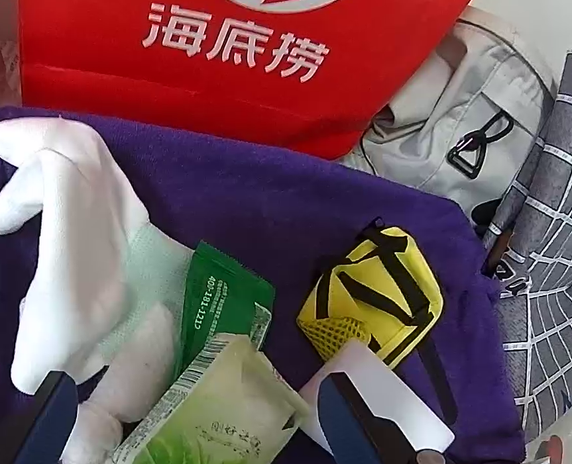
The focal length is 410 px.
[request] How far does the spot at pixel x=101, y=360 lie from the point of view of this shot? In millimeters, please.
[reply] Looks like 144 millimeters.
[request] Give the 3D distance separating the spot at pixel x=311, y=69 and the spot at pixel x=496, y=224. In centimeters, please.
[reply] Roughly 20.7 centimeters in a straight line.
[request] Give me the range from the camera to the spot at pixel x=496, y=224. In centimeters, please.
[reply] It's about 31.5 centimeters away.
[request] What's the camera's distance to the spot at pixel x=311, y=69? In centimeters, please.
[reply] 21.8 centimeters, roughly.
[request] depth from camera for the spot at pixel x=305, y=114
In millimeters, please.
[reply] That's 249 millimeters.
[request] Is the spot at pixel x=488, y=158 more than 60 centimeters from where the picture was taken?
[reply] No.
